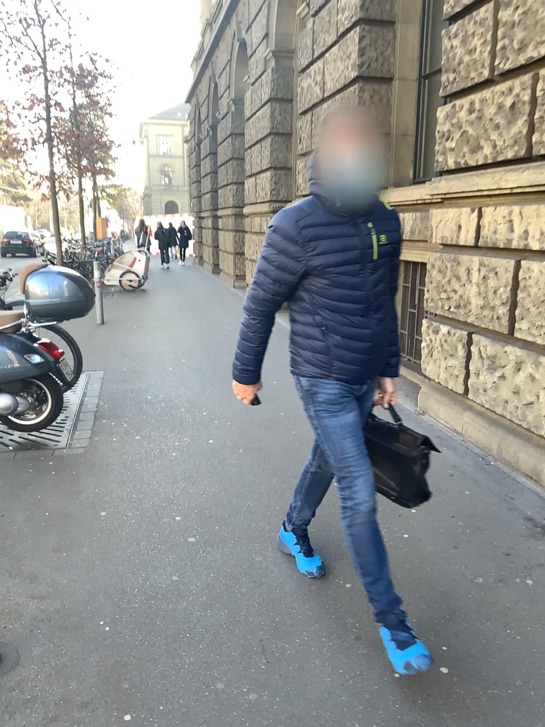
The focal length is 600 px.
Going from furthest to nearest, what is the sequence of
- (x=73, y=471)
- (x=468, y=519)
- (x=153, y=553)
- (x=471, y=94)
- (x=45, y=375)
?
(x=45, y=375), (x=471, y=94), (x=73, y=471), (x=468, y=519), (x=153, y=553)

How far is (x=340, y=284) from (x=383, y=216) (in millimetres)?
328

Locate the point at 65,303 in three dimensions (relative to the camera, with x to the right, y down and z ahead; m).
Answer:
(-1.35, -0.34, 3.95)

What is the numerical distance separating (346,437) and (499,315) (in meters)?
2.01

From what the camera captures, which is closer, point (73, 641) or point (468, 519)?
point (73, 641)

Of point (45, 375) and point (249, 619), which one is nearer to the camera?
point (249, 619)

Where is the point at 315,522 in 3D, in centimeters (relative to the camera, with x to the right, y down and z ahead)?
(22, 82, 297)

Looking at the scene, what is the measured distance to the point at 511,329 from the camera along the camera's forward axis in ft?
11.8

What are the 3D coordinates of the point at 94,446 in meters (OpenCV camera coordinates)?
(-1.17, 0.60, 3.97)

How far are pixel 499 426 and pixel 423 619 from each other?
1832mm

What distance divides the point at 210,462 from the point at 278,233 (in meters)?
2.04

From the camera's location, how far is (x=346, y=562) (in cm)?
260

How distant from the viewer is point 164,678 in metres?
1.95

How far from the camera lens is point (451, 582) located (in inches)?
97.7

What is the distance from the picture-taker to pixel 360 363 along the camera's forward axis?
2.17m

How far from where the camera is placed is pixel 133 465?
12.0 feet

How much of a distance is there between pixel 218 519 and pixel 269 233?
1576 millimetres

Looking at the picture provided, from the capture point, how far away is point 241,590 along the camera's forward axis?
2416mm

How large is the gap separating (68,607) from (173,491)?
41.5 inches

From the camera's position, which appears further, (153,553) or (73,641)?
(153,553)

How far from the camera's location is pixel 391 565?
262 centimetres

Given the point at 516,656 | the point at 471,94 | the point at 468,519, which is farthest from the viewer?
the point at 471,94

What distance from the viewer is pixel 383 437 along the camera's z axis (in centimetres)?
241
